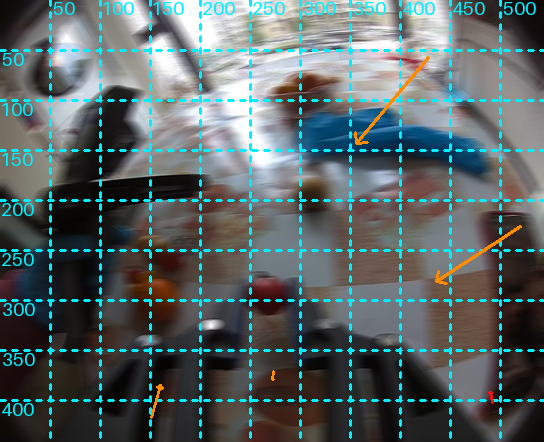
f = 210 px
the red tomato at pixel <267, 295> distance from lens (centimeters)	11
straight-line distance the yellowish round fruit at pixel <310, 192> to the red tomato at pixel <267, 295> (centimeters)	9
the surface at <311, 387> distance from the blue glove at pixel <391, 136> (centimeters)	22
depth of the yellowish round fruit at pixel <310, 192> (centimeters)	16
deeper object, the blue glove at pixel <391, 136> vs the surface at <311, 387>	blue glove at pixel <391, 136>
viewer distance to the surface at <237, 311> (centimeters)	9
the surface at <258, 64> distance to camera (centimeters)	308
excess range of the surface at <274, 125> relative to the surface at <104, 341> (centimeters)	11
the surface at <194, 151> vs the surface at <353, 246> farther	surface at <194, 151>
